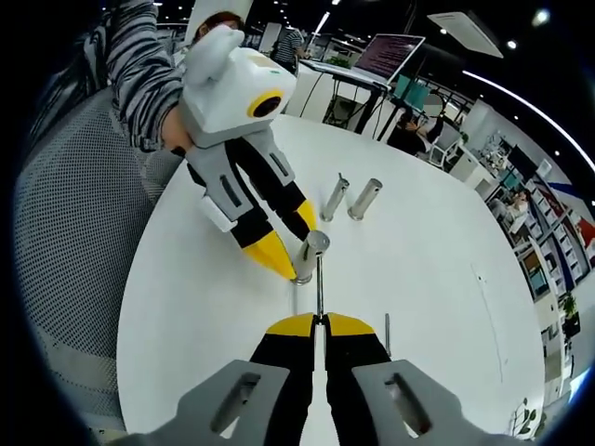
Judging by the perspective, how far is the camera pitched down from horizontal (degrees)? 47
